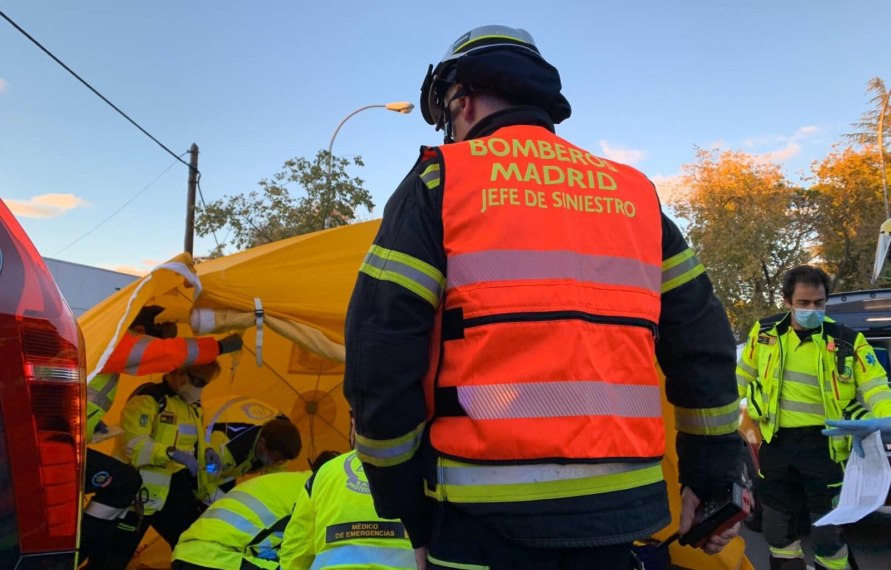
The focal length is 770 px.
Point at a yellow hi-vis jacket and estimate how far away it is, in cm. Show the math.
Pixel: (158, 435)
Opposite edges: (151, 513), (162, 381)
Apparent span = √((162 − 151)² + (513 − 381)²) = 132 px
Actual span ≈ 63.0 cm
Depth = focal length × actual span / apparent span = 770 × 63.0 / 132 = 367.5 cm
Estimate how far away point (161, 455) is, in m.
3.605
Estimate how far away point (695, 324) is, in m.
1.859
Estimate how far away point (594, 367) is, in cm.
165.0
